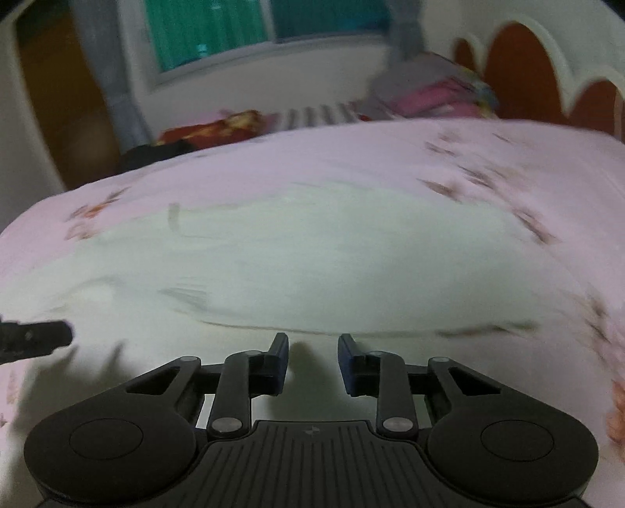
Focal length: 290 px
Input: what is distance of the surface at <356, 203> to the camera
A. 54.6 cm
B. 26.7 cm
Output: B.
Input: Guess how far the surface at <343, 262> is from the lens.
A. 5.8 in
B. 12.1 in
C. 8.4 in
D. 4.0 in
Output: C.
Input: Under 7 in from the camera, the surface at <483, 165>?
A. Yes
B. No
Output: B.
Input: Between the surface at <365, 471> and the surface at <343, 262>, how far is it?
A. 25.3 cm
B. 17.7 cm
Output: B.
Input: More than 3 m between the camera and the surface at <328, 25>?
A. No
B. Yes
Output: A.
